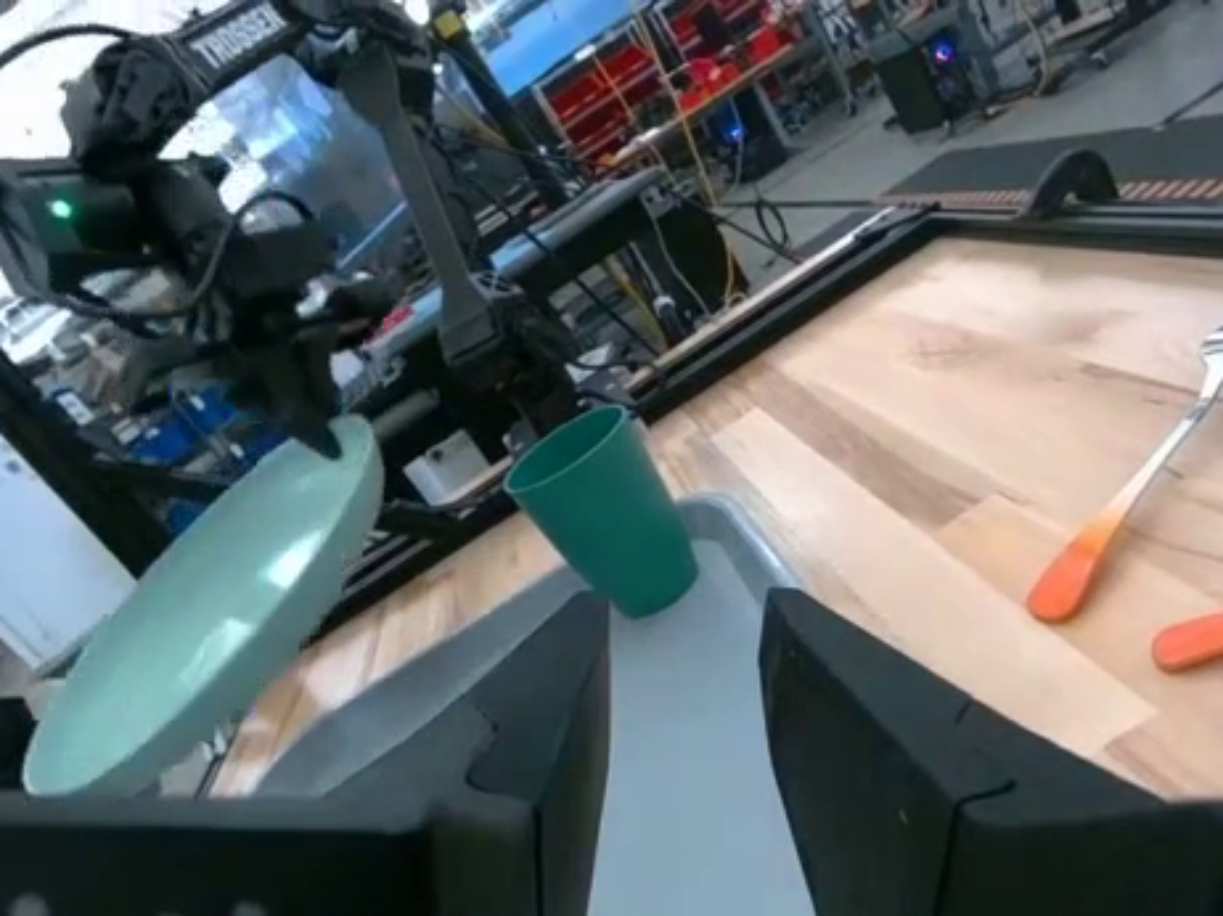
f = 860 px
Query: how wide would u say the cup at (x=586, y=485) is
I need it in m.
Result: 0.069 metres
Query: distance camera the orange-handled spoon at (x=1221, y=634)
I need it in m.
Result: 0.272 metres
Query: Guess the length of the cup at (x=586, y=485). I need it in m.
Result: 0.123 metres
